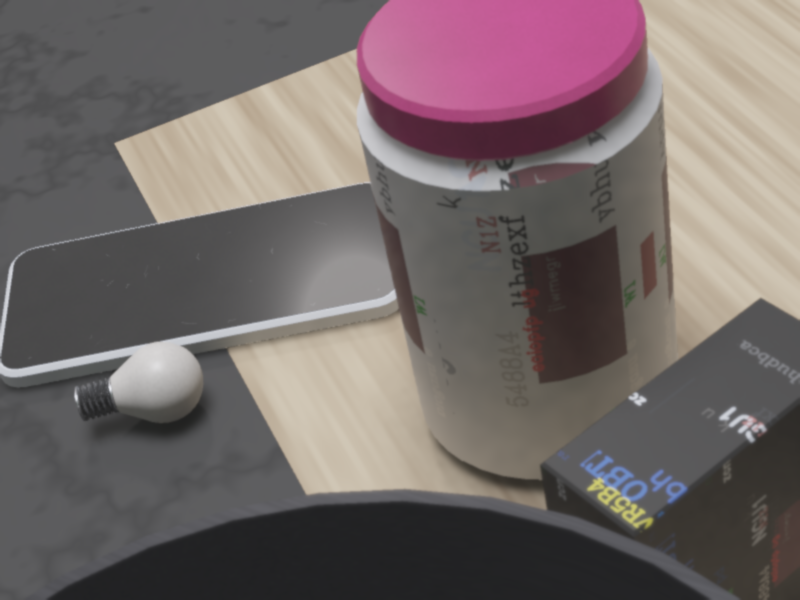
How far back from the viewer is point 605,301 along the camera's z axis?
38.7 centimetres

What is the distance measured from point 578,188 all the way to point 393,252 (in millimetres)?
61

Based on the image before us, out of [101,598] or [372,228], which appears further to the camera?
[372,228]

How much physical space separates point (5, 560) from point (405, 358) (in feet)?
0.46

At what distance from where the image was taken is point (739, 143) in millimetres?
536

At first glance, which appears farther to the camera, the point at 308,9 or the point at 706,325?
the point at 308,9

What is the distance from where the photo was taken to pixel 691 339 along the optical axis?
18.40 inches

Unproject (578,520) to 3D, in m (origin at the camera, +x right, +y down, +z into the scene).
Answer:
(0.033, 0.041, 0.277)

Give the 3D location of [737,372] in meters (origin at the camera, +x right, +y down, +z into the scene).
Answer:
(0.076, 0.016, 0.332)

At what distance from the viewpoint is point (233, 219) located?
53.8cm

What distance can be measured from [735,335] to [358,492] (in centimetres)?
10.3

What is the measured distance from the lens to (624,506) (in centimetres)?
31.0

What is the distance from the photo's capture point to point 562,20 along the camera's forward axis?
14.54 inches

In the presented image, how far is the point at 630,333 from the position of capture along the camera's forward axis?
1.311 ft

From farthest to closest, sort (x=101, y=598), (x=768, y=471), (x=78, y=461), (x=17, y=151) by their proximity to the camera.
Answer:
(x=17, y=151)
(x=78, y=461)
(x=768, y=471)
(x=101, y=598)

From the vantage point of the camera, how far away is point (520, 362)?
0.40 metres

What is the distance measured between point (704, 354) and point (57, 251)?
28.3 cm
